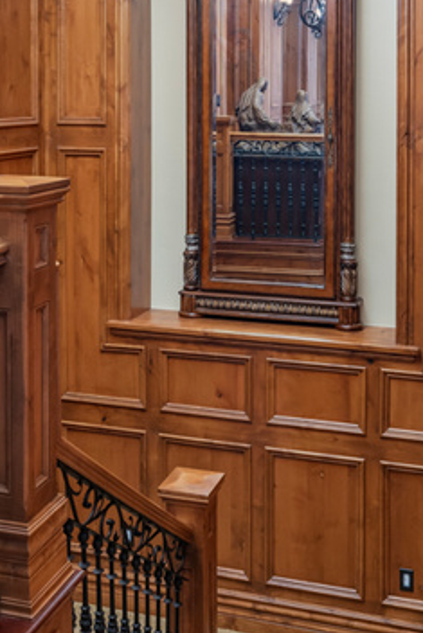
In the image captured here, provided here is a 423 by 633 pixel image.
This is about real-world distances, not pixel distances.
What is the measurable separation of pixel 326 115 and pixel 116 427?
188cm

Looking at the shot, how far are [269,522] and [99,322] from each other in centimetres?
128

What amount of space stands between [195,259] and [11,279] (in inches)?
108

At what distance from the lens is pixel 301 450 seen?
474 cm

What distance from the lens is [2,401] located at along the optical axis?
2.33m

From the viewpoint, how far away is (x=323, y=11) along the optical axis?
4.56 m

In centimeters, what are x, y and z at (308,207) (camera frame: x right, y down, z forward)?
(48, -54, 478)

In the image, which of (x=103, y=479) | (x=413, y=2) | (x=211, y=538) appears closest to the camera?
(x=103, y=479)

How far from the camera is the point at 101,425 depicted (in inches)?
200

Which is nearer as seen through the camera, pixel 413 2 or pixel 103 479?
pixel 103 479

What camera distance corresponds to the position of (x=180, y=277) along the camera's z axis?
5.21 meters

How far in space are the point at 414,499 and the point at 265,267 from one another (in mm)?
1297

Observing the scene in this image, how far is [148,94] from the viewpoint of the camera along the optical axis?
5043mm

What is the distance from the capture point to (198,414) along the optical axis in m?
4.89

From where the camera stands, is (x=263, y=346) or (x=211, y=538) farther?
(x=263, y=346)

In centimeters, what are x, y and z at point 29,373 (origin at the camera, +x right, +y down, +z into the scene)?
(-42, 13, 232)

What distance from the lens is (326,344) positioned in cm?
460

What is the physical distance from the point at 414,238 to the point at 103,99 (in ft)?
5.51

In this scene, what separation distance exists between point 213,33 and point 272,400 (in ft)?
5.97

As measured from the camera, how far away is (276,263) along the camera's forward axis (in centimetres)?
487

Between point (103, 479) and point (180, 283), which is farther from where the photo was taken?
point (180, 283)

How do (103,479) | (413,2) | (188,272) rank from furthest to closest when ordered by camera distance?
1. (188,272)
2. (413,2)
3. (103,479)

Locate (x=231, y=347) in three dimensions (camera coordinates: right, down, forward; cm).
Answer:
(10, 15, 481)
